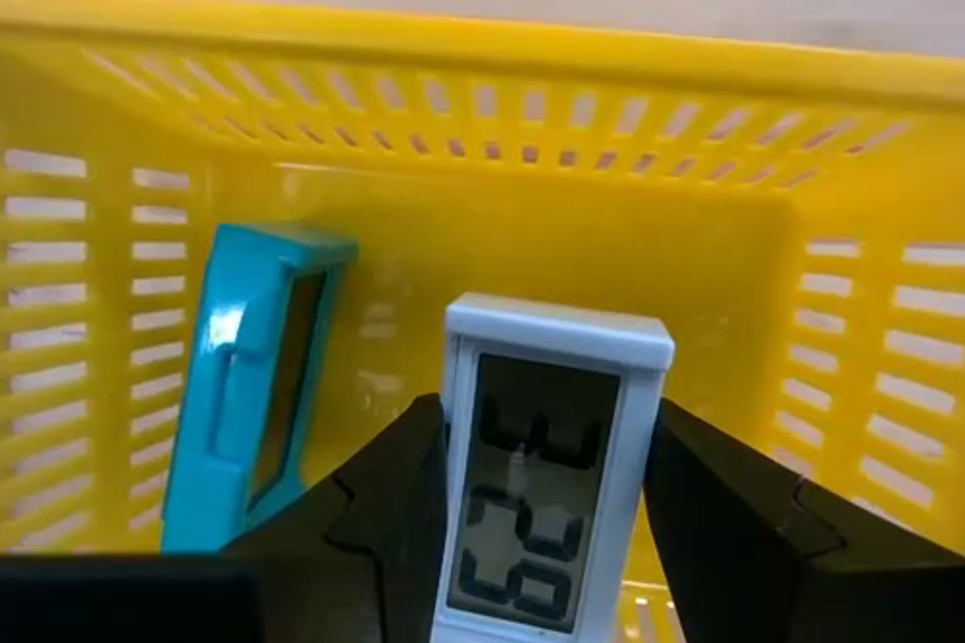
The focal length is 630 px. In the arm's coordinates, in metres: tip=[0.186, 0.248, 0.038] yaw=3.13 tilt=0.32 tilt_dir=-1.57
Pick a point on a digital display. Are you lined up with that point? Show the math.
Digital display: pixel (557, 486)
Spot straight below the gripper: (544, 437)
Offset right in the image: about 0.001 m
Offset up in the image: about -0.005 m
Image right, in the arm's axes = (cos(yaw), sin(yaw)) = (cos(3.13), sin(3.13)) = (-1.000, 0.012)
Image up, in the arm's axes = (-sin(yaw), cos(yaw)) = (-0.012, -1.000)
Move = offset right * image right + offset up * image up = 0.001 * (-1.000, 0.012) + (-0.005) * (-0.012, -1.000) = (-0.001, 0.005) m
Target = tip + move = (0.186, 0.248) + (-0.001, 0.005) = (0.185, 0.253) m
Length of the move = sqrt((-0.001)^2 + 0.005^2) = 0.005 m
Lined up (within 0.02 m)? 0.005 < 0.02, so yes
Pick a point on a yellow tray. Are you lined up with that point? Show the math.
Yellow tray: pixel (445, 112)
Spot straight below the gripper: (544, 437)
Offset right in the image: about -0.017 m
Offset up in the image: about 0.053 m
Image right, in the arm's axes = (cos(yaw), sin(yaw)) = (cos(3.13), sin(3.13)) = (-1.000, 0.012)
Image up, in the arm's axes = (-sin(yaw), cos(yaw)) = (-0.012, -1.000)
Move = offset right * image right + offset up * image up = -0.017 * (-1.000, 0.012) + 0.053 * (-0.012, -1.000) = (0.016, -0.053) m
Target = tip + move = (0.186, 0.248) + (0.016, -0.053) = (0.202, 0.195) m
Length of the move = sqrt(0.016^2 + (-0.053)^2) = 0.055 m
Lined up (within 0.02 m)? 0.055 >= 0.02, so no
